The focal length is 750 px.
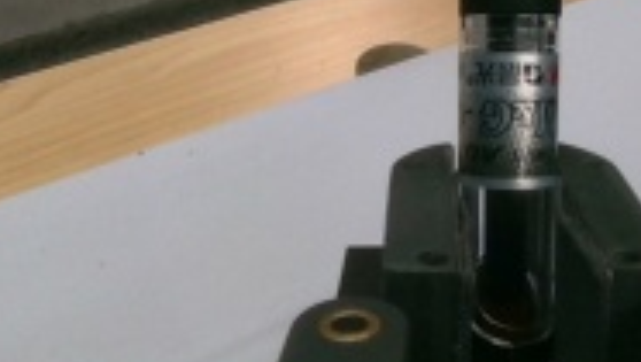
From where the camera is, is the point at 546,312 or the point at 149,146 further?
the point at 149,146

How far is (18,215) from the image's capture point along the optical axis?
0.306 m

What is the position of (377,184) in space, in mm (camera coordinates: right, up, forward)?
(25, -1, 321)

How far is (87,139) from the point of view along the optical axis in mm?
366

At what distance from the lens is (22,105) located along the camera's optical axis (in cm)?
37.9

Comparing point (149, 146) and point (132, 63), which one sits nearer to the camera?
point (149, 146)

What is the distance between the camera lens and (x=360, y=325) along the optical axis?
0.072 m

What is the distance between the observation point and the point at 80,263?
291mm

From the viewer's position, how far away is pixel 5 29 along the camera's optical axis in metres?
1.378

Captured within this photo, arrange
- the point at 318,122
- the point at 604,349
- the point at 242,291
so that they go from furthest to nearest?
the point at 318,122 → the point at 242,291 → the point at 604,349

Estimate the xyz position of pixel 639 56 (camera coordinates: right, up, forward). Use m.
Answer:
(0.174, 0.068, 0.389)

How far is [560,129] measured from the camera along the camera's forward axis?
13.76 inches

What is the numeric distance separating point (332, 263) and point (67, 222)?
4.08 inches

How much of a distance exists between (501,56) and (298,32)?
1.157 ft

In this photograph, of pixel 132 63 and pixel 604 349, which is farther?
pixel 132 63

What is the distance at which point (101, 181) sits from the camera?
0.318m

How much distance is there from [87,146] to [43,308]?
104 millimetres

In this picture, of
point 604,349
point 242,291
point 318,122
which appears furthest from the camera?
point 318,122

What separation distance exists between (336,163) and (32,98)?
15.9 centimetres

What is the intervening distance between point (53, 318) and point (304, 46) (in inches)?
8.14

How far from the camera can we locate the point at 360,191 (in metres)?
0.318

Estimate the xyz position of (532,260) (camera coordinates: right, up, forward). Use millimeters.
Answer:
(24, -9, 83)

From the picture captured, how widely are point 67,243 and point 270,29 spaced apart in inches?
7.24
